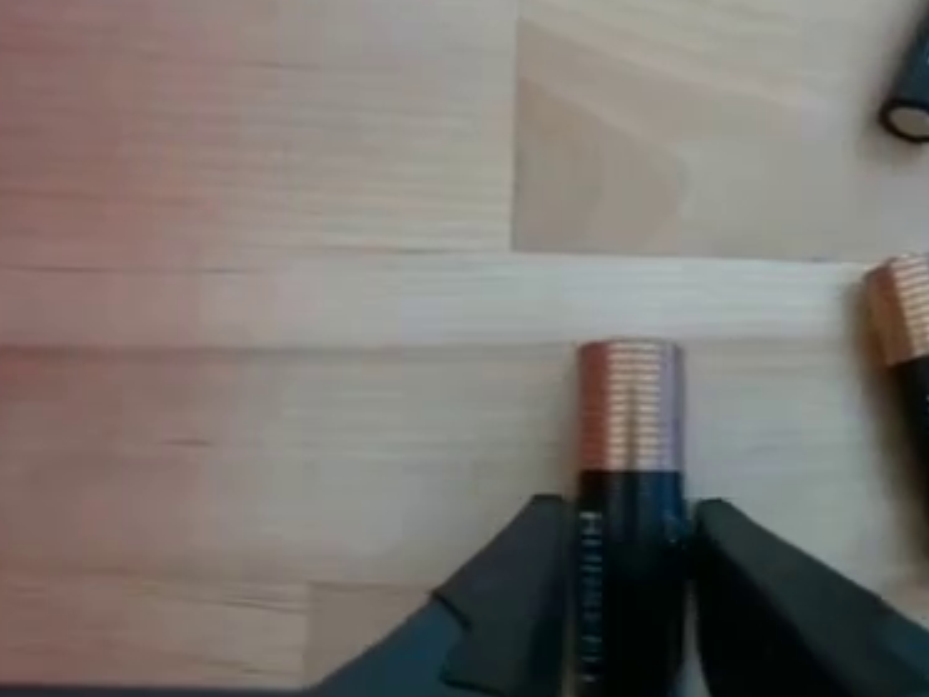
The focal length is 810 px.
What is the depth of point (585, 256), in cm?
10.6
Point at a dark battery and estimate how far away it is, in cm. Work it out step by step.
Position in the image: (630, 593)
Edges: (578, 542), (688, 542)
Span in the image = 688 - 578 = 110 px
True span ≈ 1.3 cm
Distance from the camera = focal length × true span / span in the image = 810 × 1.3 / 110 = 9.6 cm
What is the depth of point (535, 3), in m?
0.110
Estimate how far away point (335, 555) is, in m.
0.103
